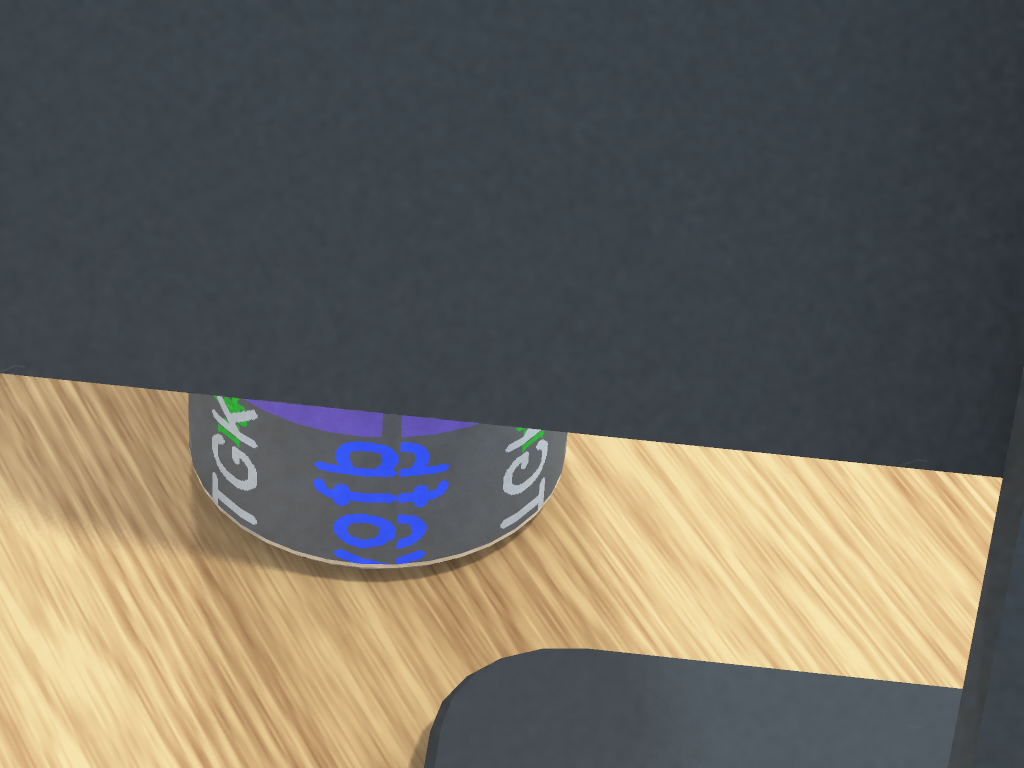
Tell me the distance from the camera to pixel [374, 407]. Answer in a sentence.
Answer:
The camera is 0.467 m from pixel [374, 407].
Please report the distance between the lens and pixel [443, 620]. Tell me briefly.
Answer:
Around 0.630 m.
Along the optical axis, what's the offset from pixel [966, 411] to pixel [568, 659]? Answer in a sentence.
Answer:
The gap is 0.152 m.
